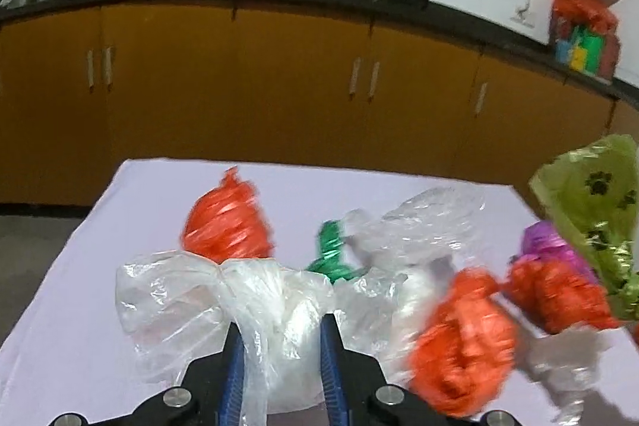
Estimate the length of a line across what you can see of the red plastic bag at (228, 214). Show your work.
Real size ~ 5.5 cm
Endpoints: (187, 220), (260, 210)
Size in pixels = sqrt((260 - 187)**2 + (220 - 210)**2) = 74 px
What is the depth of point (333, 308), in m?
0.128
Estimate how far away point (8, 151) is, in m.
0.944
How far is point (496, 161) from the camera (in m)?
1.114
